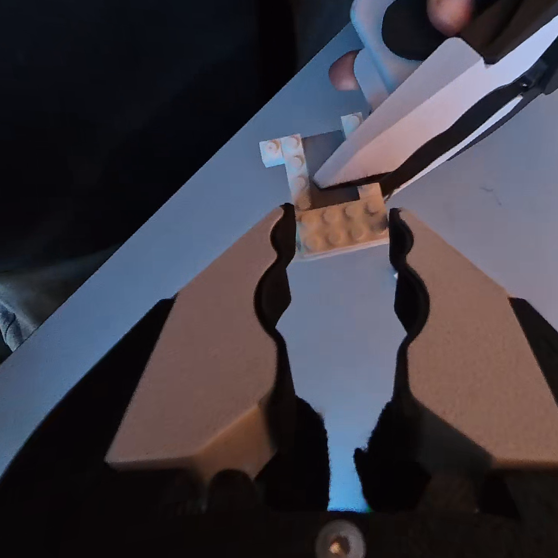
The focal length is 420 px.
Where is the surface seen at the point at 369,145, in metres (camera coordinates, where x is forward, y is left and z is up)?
(0.133, -0.031, 0.044)

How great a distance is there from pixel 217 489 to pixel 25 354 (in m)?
0.236

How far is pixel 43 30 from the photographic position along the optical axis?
0.632 ft

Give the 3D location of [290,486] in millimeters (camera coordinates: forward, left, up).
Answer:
(246, -10, -115)

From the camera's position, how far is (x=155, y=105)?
25.0 centimetres

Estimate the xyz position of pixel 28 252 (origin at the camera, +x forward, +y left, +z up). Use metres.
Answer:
(0.292, 0.150, 0.019)

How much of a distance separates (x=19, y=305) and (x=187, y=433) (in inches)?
16.49

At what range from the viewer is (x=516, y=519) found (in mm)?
54

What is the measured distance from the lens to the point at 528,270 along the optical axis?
22.5 centimetres

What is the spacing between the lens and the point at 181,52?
236 mm

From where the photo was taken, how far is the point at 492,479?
0.196 feet

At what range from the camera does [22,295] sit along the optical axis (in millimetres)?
418

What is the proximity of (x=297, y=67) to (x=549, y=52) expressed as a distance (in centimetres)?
20.9

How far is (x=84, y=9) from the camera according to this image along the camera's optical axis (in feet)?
0.643

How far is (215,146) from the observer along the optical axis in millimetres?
284
